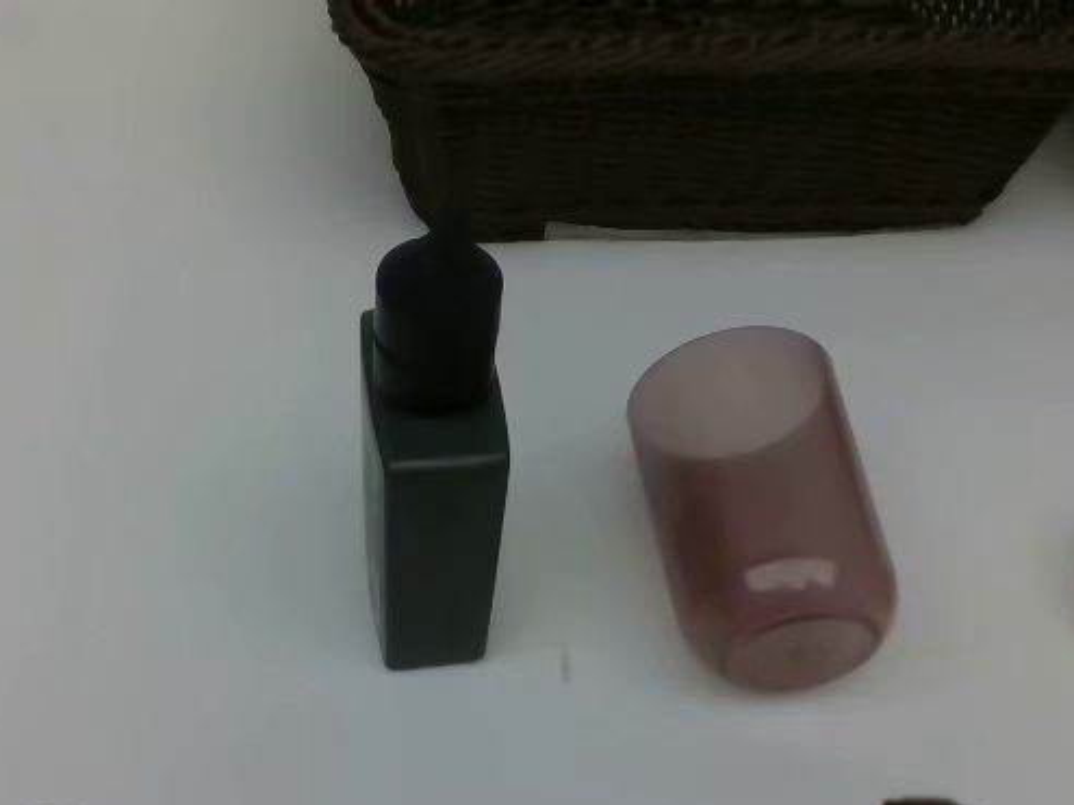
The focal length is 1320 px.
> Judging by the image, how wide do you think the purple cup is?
0.065 metres
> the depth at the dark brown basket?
0.482 metres
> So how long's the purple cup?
0.113 metres
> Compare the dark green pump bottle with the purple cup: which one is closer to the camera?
the dark green pump bottle
